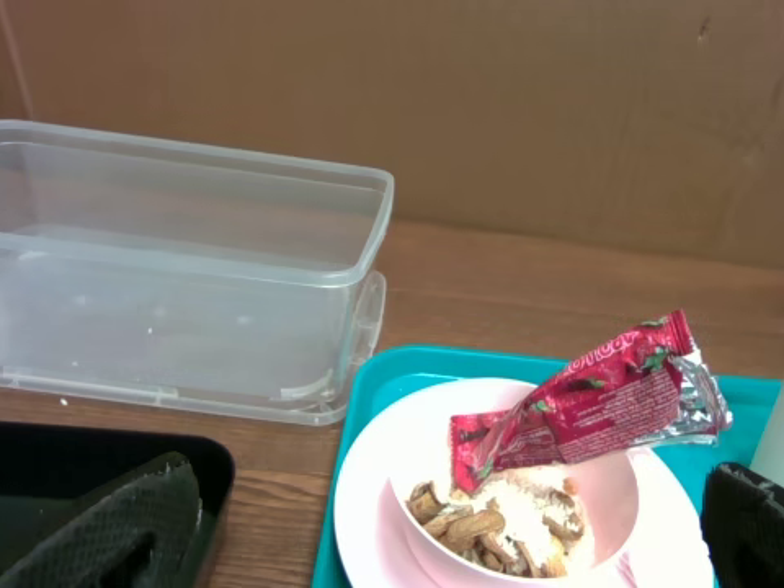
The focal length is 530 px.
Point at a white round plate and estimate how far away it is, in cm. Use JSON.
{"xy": [667, 554], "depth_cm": 25.1}
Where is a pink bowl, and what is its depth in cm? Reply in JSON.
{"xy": [605, 476], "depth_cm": 26.0}
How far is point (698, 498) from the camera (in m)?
0.311
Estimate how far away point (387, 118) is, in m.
0.556
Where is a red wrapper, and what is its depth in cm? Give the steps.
Location: (611, 405)
Edge pixels: (455, 462), (706, 371)
Size in the image = sqrt((706 - 455)^2 + (462 - 371)^2) = 267 px
Actual size ≈ 12.8 cm
Depth = focal length * actual size / size in the image = 530 * 12.8 / 267 = 25.4 cm
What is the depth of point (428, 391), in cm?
32.5
